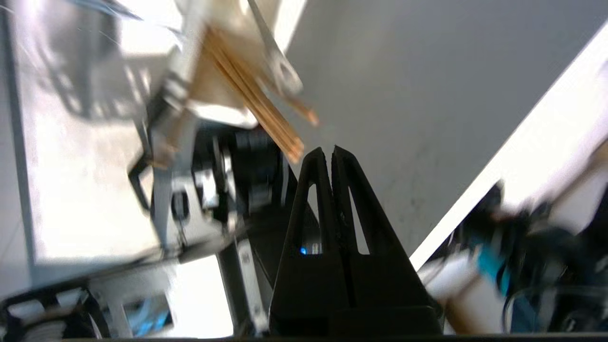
### Is the point at x=108, y=42 more than 1000mm from where the picture was taken?
[A] No
[B] Yes
[A]

### Guess how far the point at x=63, y=103 is from the lens.
[A] 798mm
[B] 566mm
[A]

### The point at x=144, y=308 or the point at x=58, y=66: which one is farther away from the camera?
[A] the point at x=144, y=308
[B] the point at x=58, y=66
[B]

### How much depth separates the point at x=93, y=30 from the point at x=111, y=138?
[A] 146mm
[B] 211mm
[A]

